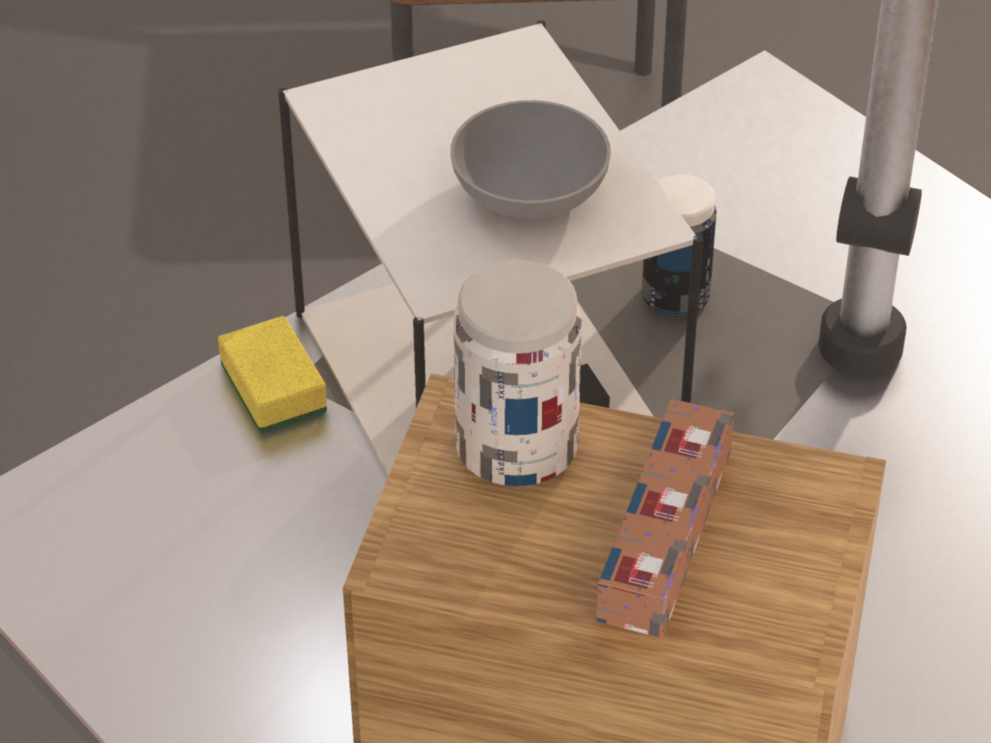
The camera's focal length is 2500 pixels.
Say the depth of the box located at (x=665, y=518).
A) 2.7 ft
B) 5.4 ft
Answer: B
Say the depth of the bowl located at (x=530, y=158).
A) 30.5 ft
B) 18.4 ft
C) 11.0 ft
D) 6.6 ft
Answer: D
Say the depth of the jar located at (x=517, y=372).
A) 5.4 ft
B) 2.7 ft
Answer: A
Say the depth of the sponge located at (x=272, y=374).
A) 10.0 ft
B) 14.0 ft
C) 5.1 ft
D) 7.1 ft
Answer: D
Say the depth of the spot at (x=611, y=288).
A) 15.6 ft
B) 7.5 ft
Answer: B
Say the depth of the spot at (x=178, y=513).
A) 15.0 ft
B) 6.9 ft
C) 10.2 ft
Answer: B
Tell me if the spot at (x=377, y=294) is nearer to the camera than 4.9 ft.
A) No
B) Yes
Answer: A
